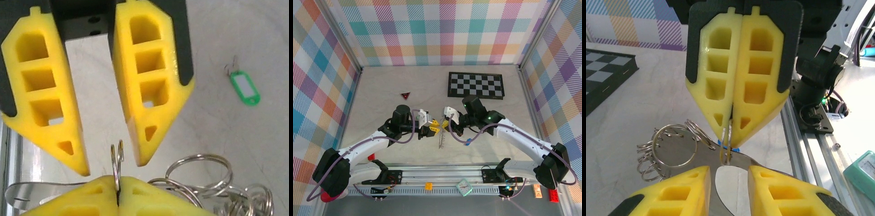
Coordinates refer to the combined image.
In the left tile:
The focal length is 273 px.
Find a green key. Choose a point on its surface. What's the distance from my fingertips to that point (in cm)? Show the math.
Where the fingertips would meet: at (118, 192), depth ≈ 9.3 cm
Green key: at (245, 88), depth ≈ 32.5 cm
Forward = object depth − fingertip depth = 32.5 − 9.3 = 23.2 cm
Right of the fingertips ≈ 15.7 cm
Down from the fingertips ≈ -3.7 cm
Distance = √(forward² + right² + down²) = √(23.2² + 15.7² + (-3.7)²) = 28.3 cm
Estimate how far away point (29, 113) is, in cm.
9.6
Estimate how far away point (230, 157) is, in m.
0.288
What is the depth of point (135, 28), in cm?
10.3
